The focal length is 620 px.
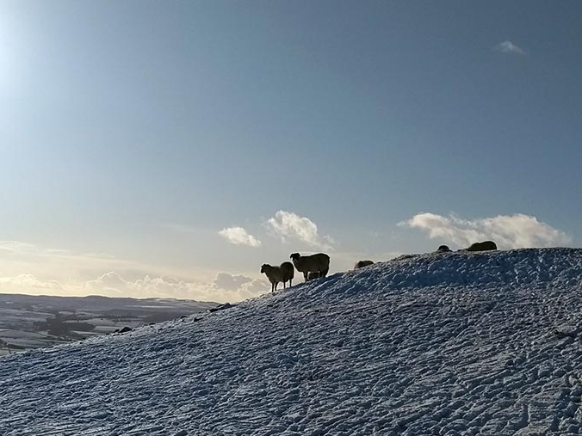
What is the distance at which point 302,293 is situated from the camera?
28.5m

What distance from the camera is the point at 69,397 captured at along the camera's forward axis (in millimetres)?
18435

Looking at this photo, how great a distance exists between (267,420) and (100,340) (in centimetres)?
1607

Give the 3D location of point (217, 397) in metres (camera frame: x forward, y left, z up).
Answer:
(16.59, 1.97, -4.81)

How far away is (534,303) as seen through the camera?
67.1 feet

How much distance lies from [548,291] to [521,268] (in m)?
3.33

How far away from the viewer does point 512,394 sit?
13736 millimetres

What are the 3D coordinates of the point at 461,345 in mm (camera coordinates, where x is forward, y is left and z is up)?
(17407, -4710, -3520)

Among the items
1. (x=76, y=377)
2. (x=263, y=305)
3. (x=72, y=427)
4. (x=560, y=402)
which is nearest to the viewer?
(x=560, y=402)

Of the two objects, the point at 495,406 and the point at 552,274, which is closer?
the point at 495,406

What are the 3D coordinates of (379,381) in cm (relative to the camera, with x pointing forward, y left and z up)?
(1575, -221, -411)

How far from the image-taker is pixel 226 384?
1749 centimetres

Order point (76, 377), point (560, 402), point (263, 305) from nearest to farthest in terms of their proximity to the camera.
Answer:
point (560, 402) < point (76, 377) < point (263, 305)

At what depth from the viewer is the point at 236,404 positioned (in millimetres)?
15857

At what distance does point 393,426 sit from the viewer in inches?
517

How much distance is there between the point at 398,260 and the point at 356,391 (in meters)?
15.9

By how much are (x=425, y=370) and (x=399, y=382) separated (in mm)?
933

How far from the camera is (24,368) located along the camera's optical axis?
2326 centimetres

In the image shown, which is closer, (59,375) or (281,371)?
(281,371)

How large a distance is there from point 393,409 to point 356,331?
6302 millimetres

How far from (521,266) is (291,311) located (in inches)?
377

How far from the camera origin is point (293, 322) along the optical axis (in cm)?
2324

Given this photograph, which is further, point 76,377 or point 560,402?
point 76,377
